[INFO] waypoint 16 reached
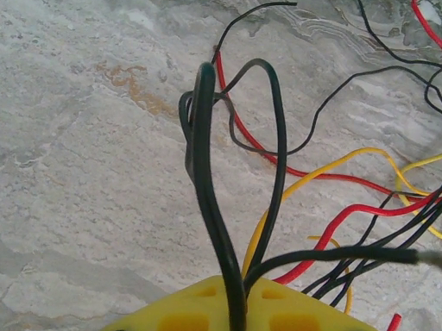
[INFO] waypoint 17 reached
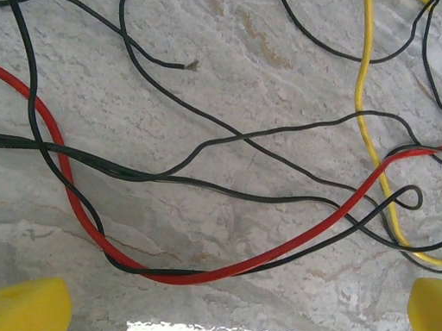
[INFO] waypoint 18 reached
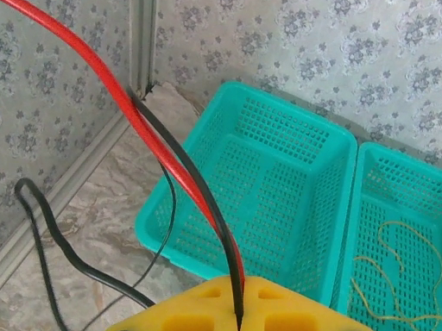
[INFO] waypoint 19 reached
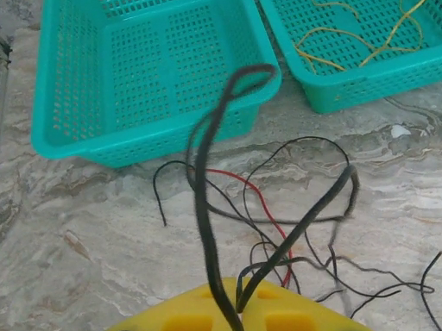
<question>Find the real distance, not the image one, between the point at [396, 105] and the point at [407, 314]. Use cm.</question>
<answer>Roughly 24.4 cm.</answer>
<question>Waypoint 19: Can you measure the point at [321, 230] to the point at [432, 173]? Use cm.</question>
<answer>Roughly 14.0 cm.</answer>
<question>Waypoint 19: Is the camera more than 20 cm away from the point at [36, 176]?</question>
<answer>Yes.</answer>
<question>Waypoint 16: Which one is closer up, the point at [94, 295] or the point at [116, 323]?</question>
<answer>The point at [116, 323].</answer>
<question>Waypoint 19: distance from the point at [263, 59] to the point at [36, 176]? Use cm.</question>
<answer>Roughly 33.7 cm.</answer>
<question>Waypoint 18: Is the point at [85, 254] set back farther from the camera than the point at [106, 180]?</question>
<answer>No.</answer>
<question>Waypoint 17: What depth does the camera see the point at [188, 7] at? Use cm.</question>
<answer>Roughly 14.4 cm.</answer>
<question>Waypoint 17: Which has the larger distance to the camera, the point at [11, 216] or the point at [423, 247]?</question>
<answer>The point at [423, 247].</answer>
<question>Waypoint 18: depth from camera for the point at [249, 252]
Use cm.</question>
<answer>Roughly 54.1 cm.</answer>
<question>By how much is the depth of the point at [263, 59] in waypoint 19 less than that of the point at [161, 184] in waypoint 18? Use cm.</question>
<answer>11.1 cm.</answer>
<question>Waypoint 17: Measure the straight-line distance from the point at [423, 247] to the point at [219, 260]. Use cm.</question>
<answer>Roughly 11.0 cm.</answer>
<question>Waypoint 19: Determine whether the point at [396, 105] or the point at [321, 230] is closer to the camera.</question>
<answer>The point at [321, 230].</answer>
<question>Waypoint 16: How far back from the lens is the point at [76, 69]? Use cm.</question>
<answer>Roughly 19.4 cm.</answer>
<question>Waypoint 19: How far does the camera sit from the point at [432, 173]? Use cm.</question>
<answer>Roughly 36.5 cm.</answer>
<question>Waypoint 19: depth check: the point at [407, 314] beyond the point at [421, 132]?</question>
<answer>No.</answer>
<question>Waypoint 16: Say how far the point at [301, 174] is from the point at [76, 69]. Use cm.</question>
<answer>Roughly 14.4 cm.</answer>
